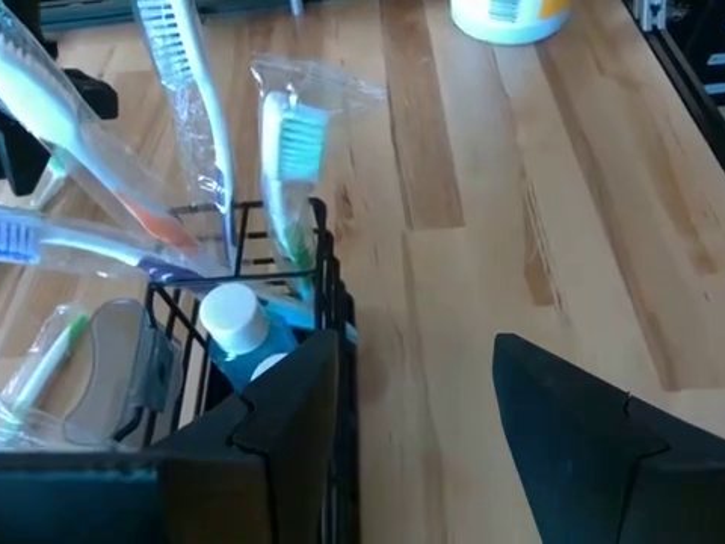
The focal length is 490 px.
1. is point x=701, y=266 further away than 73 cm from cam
no
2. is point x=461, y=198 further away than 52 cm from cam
no
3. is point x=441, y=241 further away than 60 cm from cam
no
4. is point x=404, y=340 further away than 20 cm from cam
yes
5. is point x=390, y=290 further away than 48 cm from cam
no
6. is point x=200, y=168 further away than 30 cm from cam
no
